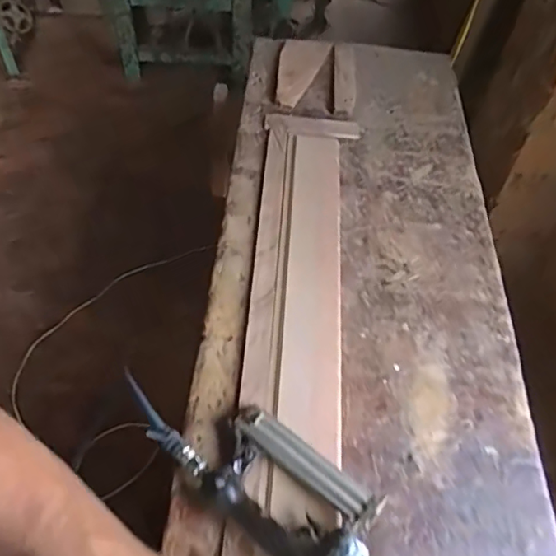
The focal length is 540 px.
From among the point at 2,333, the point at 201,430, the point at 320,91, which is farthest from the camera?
the point at 2,333

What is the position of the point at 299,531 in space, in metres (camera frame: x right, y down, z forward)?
(0.024, 0.285, 0.599)

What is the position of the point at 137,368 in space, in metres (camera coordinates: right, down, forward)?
(-0.397, 0.257, 1.507)

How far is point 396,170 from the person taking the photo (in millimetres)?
1058

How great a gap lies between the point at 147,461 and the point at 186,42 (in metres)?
1.760

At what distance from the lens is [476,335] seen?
832 mm

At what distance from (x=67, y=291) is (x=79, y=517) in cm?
140.5

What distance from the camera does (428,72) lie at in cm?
126.2

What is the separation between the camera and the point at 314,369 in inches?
30.76

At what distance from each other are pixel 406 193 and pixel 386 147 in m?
0.142

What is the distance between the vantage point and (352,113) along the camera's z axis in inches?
45.28

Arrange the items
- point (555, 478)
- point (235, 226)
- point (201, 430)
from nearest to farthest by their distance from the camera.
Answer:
point (201, 430), point (235, 226), point (555, 478)

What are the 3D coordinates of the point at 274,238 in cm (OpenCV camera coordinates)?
(-0.6, -6.7, 91.3)

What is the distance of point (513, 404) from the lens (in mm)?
774

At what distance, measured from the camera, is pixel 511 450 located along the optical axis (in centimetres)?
72.5

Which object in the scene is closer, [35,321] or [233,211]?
[233,211]

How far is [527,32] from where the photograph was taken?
4.914ft

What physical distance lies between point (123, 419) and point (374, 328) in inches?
35.04

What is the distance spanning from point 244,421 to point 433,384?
0.288m

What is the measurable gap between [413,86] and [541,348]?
2.872 feet

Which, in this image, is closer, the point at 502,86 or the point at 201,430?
the point at 201,430

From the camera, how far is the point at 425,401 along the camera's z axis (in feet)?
2.536

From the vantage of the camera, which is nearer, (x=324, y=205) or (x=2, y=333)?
(x=324, y=205)
